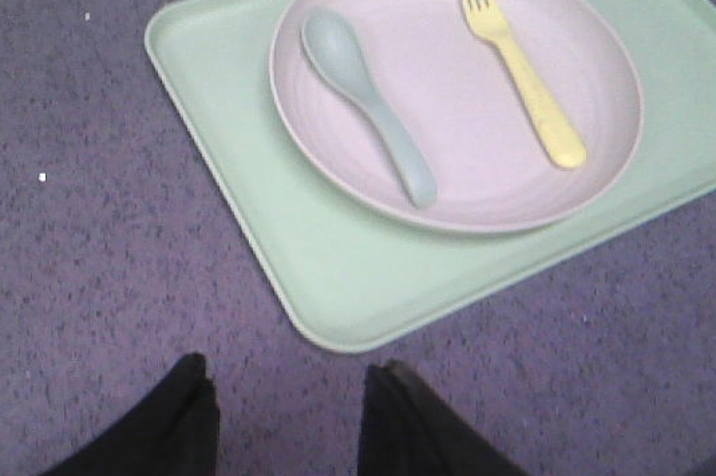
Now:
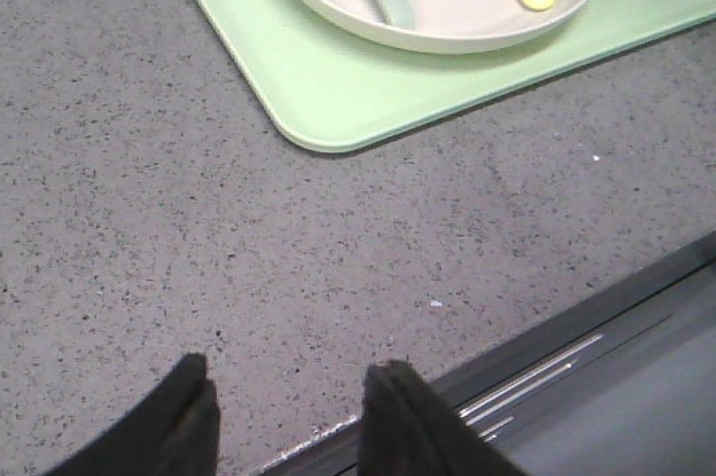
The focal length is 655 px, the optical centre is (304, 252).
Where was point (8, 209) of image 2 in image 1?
[11, 430]
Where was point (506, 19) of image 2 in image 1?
[533, 179]
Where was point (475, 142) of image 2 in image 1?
[500, 329]
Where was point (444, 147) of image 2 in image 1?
[468, 337]
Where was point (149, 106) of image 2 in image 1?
[157, 292]
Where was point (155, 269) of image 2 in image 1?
out of view
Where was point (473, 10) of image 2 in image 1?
[496, 163]
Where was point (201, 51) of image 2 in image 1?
[211, 220]
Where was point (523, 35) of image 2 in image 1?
[552, 214]
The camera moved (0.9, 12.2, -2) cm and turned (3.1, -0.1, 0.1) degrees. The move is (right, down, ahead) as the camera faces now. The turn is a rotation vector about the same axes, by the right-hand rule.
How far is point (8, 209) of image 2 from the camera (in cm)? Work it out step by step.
Same point in image 1: (11, 430)
Lens distortion: small
Corrected for the turn = (11, 430) rotated by (-3.1, 0.1, -0.1) degrees = (8, 469)
Shift in y = 469 - 209 = 260 px
Pixels from centre = 469 - 252 = 217 px
Depth = (focal length * move down - pixels from centre * move ahead) / shift = (655 * 12.2 - 217 * (-2)) / 260 = (7991 - (-434)) / 260 = 8425 / 260 = 32.4 cm
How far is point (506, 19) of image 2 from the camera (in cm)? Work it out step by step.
Same point in image 1: (533, 179)
Lens distortion: small
Corrected for the turn = (533, 179) rotated by (-3.1, 0.1, -0.1) degrees = (533, 214)
Shift in y = 214 - 19 = 195 px
Pixels from centre = 214 - 252 = -38 px
Depth = (focal length * move down - pixels from centre * move ahead) / shift = (655 * 12.2 - (-38) * (-2)) / 195 = (7991 - 76) / 195 = 7915 / 195 = 40.6 cm
